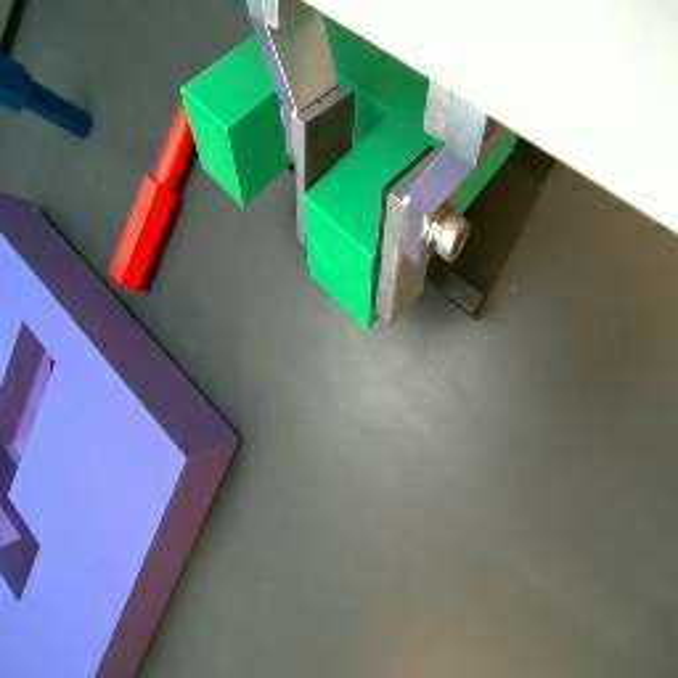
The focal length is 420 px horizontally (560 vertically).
The surface at (594, 358) is how far from the surface at (321, 621)? Answer in mm. Roughly is fine. Answer in a sentence.
The 3D distance between the surface at (321, 621) and the surface at (594, 358) comes to 180 mm.
Distance of the surface at (475, 599) from the lens? Answer in mm. Roughly is fine. Answer in a sentence.
Seen from the camera, the surface at (475, 599) lies at a depth of 212 mm.
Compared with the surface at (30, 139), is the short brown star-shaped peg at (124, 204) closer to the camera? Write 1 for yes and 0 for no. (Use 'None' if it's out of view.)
None
Locate a green block and estimate the distance from the camera (mm). (Use 'None' if it's out of view.)
(353, 226), 136 mm
